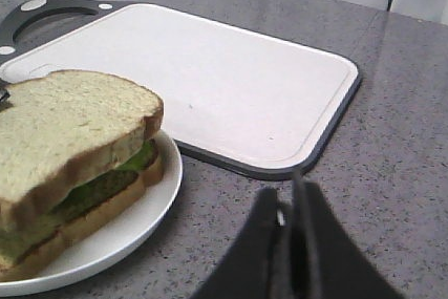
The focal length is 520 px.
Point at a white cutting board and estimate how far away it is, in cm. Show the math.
Pixel: (219, 81)
Opposite edges: (40, 46), (335, 127)
Apparent size = √((335 - 40)² + (127 - 46)²) = 306 px
Real size ≈ 31.2 cm
Depth = focal length × real size / apparent size = 520 × 31.2 / 306 = 53.0 cm
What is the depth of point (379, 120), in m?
0.503
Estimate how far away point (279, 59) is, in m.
0.580
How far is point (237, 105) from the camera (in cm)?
48.2
